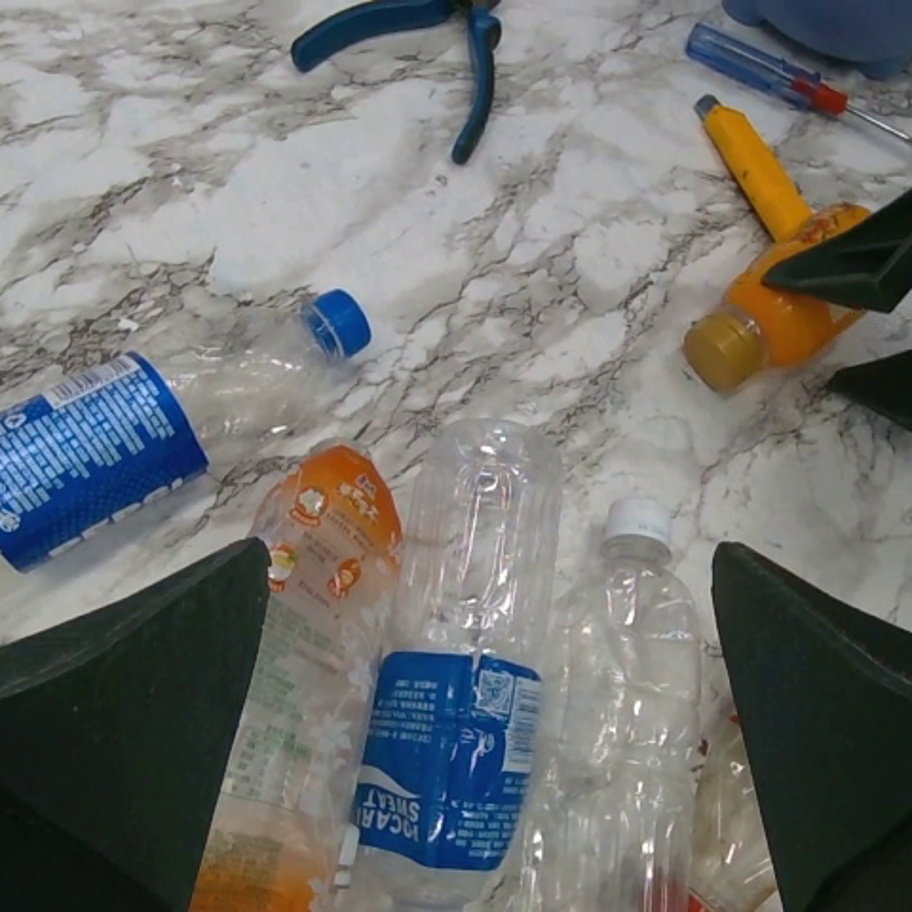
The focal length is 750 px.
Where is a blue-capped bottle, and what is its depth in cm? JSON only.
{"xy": [447, 768], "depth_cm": 25.4}
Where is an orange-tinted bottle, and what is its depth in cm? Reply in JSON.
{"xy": [764, 327], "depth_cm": 38.4}
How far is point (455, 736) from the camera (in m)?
0.258
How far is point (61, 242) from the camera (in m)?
0.348
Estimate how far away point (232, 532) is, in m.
0.322
